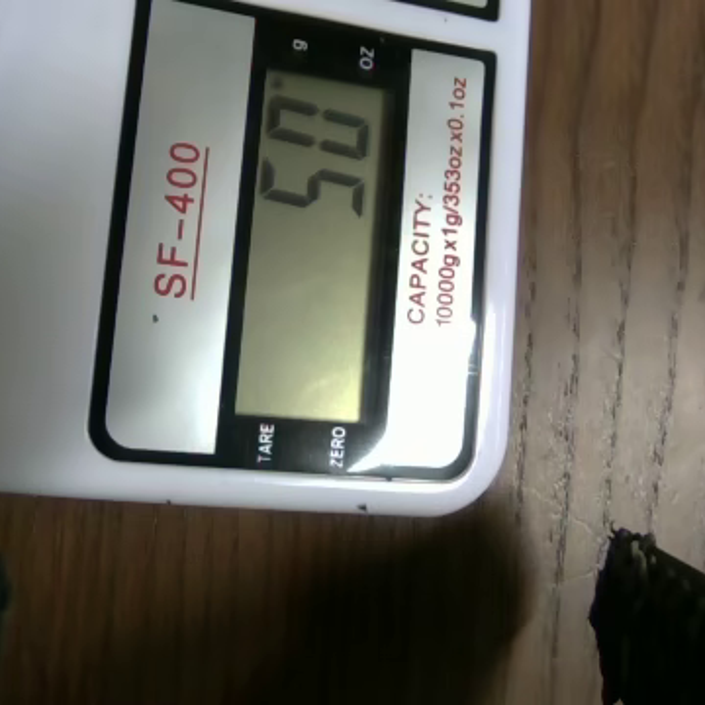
Euclidean distance, fingertips → the white scale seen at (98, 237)?
(A) 0.019 metres
(B) 0.058 metres
(C) 0.011 metres
(D) 0.033 metres
Answer: (B) 0.058 metres
how should u move the fingers to reach the display seen at (326, 116) (side, height, depth)
(A) right by 0.004 metres, up by 0.062 metres, forward by 0.033 metres
(B) right by 0.004 metres, down by 0.062 metres, forward by 0.033 metres
Answer: (A) right by 0.004 metres, up by 0.062 metres, forward by 0.033 metres
